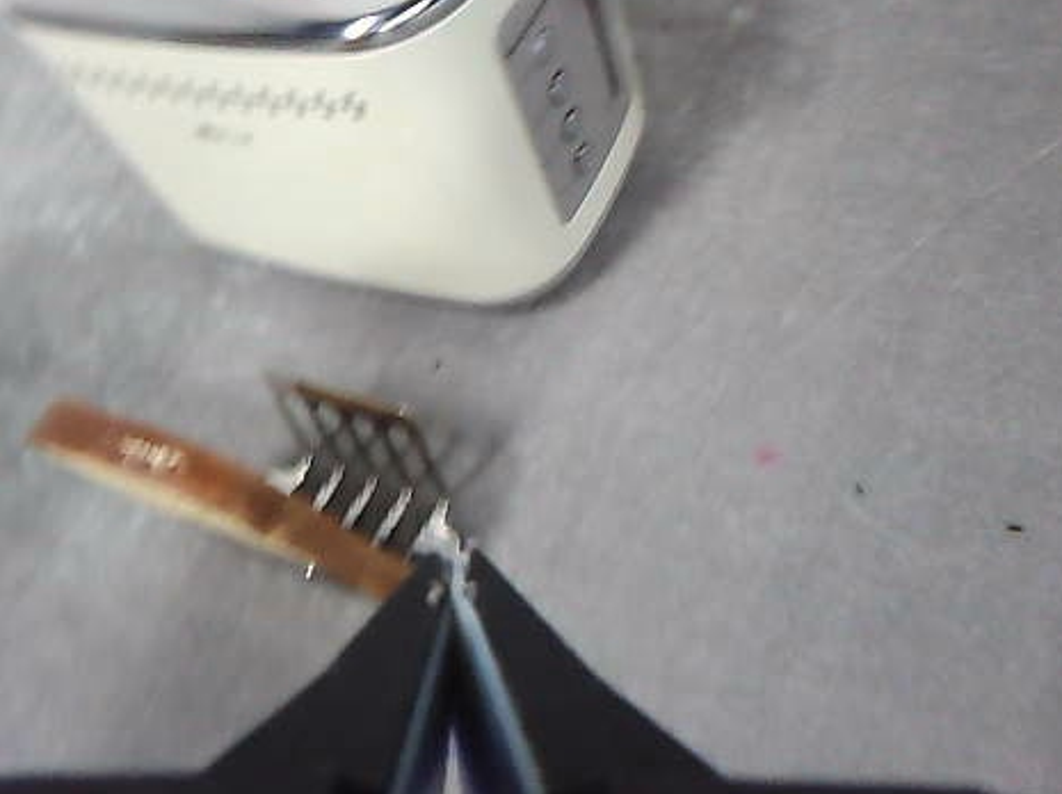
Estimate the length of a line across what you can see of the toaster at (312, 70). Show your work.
Actual size ≈ 26.0 cm
Edge pixels: (46, 70), (636, 70)
Size in pixels = 636 − 46 = 590 px
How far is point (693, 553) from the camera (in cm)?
40.0
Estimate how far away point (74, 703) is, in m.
0.454
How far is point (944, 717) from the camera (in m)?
0.343
